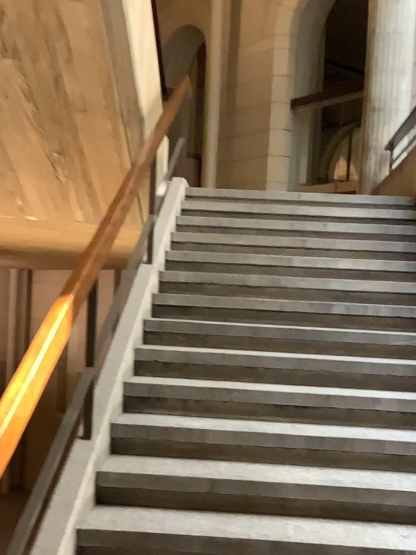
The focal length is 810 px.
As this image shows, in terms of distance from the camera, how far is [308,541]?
3118mm

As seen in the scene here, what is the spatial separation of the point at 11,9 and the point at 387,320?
288cm

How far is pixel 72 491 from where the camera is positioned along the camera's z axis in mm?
2842

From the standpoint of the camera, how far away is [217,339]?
4577 millimetres

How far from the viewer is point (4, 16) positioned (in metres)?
4.99

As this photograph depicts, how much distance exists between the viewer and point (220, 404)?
4.02m

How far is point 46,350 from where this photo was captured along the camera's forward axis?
258 cm

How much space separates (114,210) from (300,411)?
1341mm

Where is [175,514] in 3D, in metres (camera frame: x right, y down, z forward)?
(-0.14, 0.97, 3.27)

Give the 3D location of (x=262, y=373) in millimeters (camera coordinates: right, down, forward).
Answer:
(289, 509, 4256)

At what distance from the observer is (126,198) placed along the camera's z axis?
157 inches

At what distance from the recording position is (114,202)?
13.1ft

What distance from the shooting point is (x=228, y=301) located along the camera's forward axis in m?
4.99

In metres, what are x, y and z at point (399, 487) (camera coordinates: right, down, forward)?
(0.84, 0.92, 3.47)
